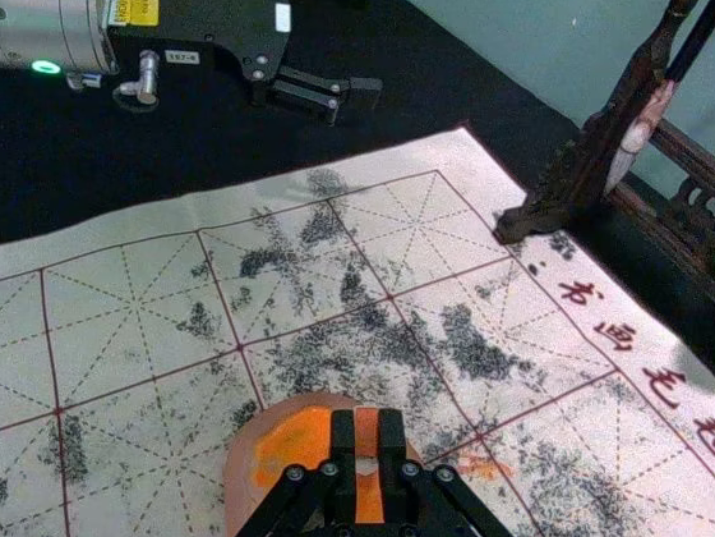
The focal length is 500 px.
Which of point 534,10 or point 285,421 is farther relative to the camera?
point 534,10

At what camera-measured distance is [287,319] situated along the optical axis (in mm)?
302

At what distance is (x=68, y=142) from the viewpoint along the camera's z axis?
1.274 feet

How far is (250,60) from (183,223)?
13.1 cm

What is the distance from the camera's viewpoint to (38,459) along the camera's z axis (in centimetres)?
23.7

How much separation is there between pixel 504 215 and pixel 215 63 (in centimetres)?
21.0

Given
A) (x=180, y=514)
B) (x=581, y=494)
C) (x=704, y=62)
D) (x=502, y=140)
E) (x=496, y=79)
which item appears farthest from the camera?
(x=496, y=79)

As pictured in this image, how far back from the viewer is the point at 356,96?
278 millimetres

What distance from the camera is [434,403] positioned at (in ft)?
0.902

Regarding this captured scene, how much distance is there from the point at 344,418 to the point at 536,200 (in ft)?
0.796

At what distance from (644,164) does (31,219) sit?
467mm

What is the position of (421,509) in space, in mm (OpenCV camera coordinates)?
(16, 59, 124)

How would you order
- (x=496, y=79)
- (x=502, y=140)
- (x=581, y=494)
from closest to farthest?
(x=581, y=494), (x=502, y=140), (x=496, y=79)

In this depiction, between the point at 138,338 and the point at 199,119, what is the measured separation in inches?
8.55

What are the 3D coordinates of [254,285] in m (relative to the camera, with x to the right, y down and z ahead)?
(-0.065, 0.011, 0.316)

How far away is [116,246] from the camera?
32.6cm

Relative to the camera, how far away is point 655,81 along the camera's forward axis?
0.883 feet

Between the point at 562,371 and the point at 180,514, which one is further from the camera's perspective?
the point at 562,371

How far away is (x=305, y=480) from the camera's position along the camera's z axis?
130mm

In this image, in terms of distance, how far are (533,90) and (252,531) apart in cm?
49.4

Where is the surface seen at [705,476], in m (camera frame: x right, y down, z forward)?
(0.176, 0.105, 0.259)

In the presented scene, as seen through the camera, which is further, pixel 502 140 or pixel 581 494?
pixel 502 140

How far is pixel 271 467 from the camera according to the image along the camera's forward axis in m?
0.232
